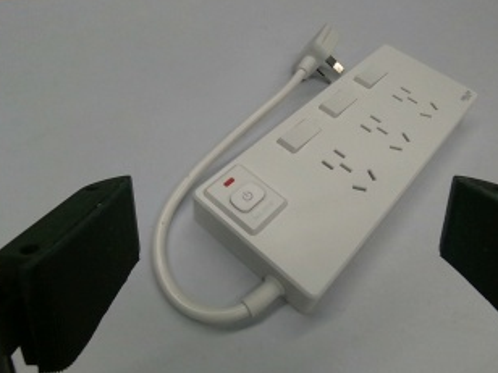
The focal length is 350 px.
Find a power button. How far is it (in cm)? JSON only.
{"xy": [246, 197], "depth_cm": 18.9}
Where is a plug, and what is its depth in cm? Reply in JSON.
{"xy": [317, 60], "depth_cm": 27.1}
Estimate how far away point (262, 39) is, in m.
0.319
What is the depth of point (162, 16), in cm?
32.4
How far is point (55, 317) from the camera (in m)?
0.065
